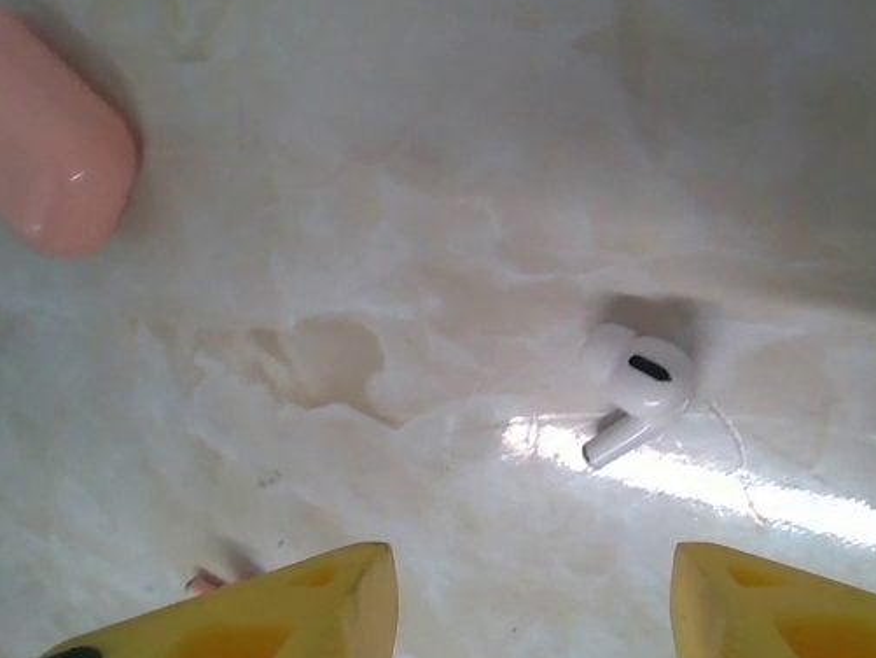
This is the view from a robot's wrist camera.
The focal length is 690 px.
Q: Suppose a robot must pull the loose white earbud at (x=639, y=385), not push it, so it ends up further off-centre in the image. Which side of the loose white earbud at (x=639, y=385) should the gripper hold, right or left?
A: Right
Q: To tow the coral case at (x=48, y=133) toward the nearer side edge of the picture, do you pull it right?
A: No
